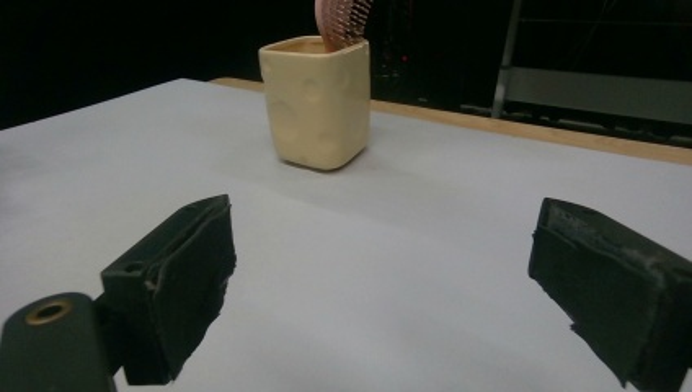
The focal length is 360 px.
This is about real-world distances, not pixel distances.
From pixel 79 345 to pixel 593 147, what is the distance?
491mm

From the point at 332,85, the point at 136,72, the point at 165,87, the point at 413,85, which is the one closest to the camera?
the point at 332,85

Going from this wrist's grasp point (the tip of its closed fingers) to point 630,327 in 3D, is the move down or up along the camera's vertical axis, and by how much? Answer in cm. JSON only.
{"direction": "down", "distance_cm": 1.8}

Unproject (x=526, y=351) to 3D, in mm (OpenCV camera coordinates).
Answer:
(93, 80, 181)

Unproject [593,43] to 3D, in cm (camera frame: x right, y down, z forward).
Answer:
(100.2, -61.5, 142.3)

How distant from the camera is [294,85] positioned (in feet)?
0.991

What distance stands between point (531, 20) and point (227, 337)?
1740mm

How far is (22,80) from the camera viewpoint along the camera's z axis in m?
0.979

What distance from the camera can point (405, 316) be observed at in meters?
0.203

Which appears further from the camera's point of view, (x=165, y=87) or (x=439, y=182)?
(x=165, y=87)

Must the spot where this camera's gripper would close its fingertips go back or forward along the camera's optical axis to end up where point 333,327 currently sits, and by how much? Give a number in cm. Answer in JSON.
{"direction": "forward", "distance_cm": 8.6}

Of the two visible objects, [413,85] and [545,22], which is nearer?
[545,22]

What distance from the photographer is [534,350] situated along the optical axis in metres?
0.182

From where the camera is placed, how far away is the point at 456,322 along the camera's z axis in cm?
19.8

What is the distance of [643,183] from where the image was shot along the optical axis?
303 mm

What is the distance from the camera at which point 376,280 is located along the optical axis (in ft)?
0.744

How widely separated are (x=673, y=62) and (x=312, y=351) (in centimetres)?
175.8

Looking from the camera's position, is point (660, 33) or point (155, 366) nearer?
point (155, 366)

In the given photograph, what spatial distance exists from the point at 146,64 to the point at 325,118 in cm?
121.7

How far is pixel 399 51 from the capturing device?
190.3cm

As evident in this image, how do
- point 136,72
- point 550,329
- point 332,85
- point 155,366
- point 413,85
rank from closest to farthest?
point 155,366 → point 550,329 → point 332,85 → point 136,72 → point 413,85

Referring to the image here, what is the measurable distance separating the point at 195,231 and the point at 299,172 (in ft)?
0.901

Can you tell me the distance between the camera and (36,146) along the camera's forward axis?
427mm

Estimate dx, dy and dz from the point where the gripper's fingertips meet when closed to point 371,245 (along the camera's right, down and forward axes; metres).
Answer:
(0.010, 0.030, 0.142)

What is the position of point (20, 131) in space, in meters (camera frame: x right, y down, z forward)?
(-0.434, -0.085, 0.471)

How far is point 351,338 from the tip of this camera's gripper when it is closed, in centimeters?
10.7

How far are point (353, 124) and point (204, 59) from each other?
1.316 metres
